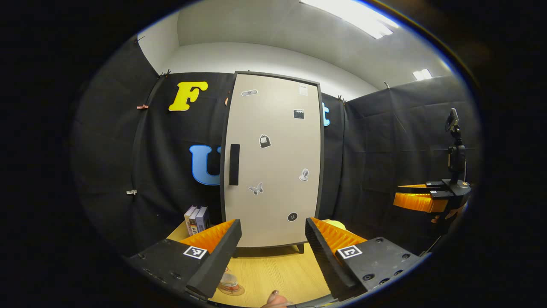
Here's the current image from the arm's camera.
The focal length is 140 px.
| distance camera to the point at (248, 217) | 47.7 cm |
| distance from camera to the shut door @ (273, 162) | 49.5 cm |
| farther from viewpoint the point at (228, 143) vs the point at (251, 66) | the point at (251, 66) |
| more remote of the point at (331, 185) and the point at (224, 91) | the point at (331, 185) |
